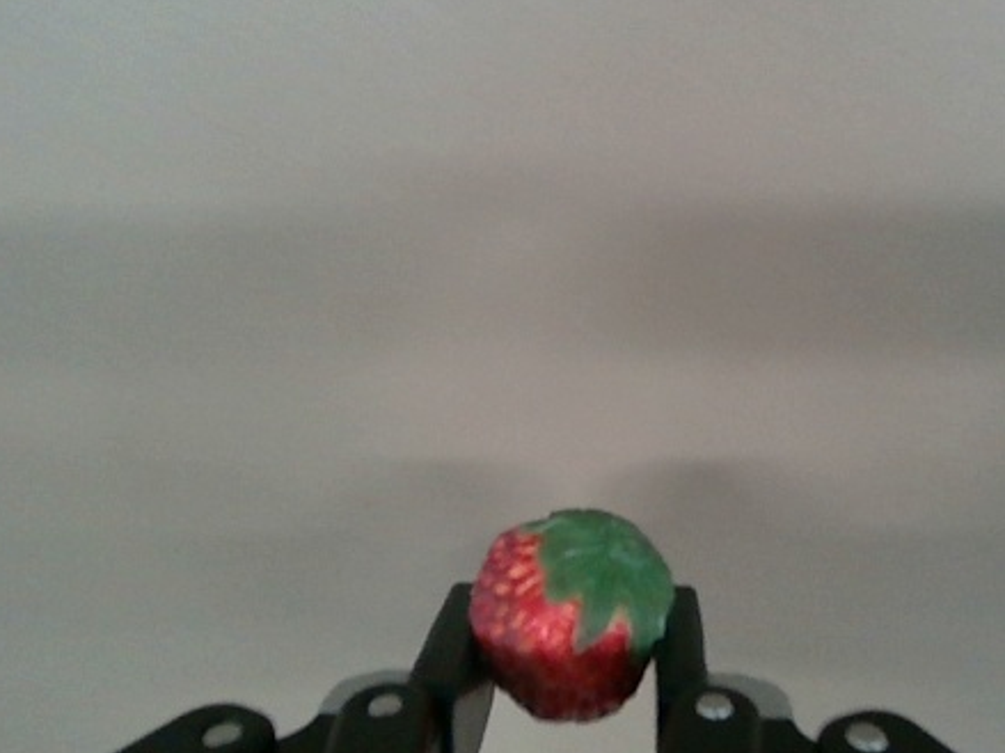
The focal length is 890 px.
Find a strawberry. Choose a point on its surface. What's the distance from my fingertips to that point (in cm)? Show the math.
Where the fingertips would meet: pixel (577, 639), depth ≈ 16.4 cm
Strawberry: pixel (571, 589), depth ≈ 13.8 cm
Forward = object depth − fingertip depth = 13.8 − 16.4 = -2.6 cm
Right of the fingertips ≈ 0.1 cm
Down from the fingertips ≈ -1.7 cm
Total distance = √(forward² + right² + down²) = √((-2.6)² + 0.1² + (-1.7)²) = 3.1 cm
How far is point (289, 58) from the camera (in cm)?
16.5
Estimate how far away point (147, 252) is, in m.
0.175
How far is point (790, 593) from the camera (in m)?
0.196
